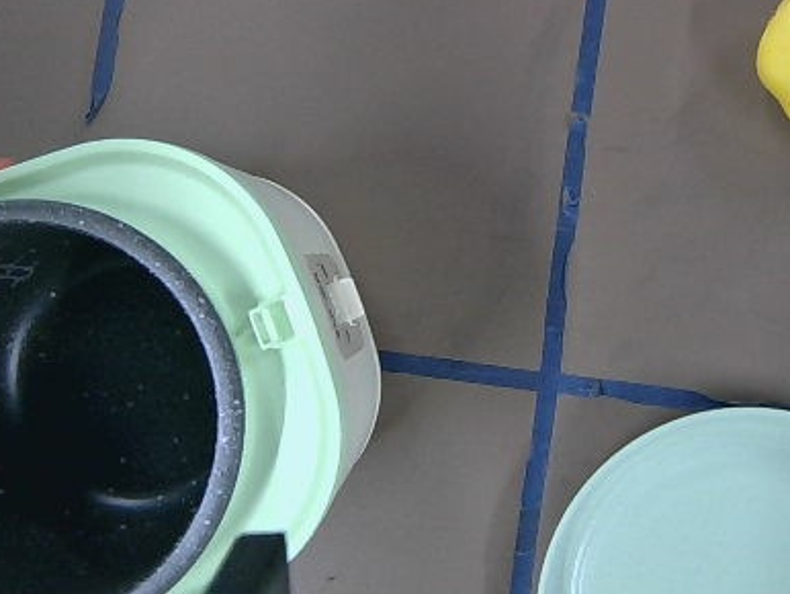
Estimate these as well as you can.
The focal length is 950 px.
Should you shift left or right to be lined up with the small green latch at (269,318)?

Left

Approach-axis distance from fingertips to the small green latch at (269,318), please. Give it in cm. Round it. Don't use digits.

Sixteen centimetres

